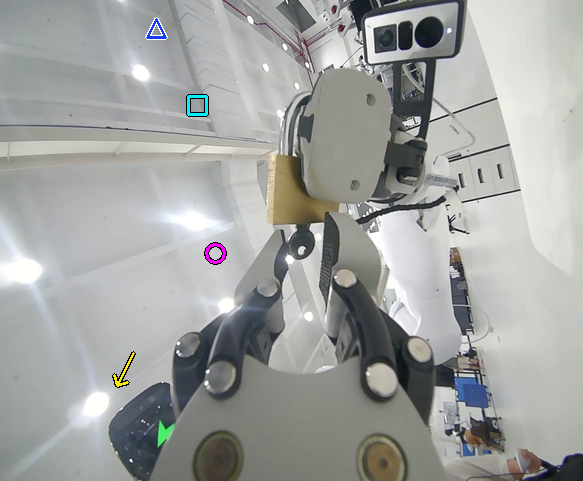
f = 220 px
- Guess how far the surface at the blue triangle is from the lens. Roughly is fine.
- ~364 cm
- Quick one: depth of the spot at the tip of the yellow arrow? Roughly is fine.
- ~255 cm
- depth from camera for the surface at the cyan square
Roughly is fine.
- ~409 cm
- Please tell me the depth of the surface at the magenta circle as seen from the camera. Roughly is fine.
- ~384 cm
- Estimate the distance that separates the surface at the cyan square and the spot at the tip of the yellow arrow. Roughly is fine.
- ~468 cm
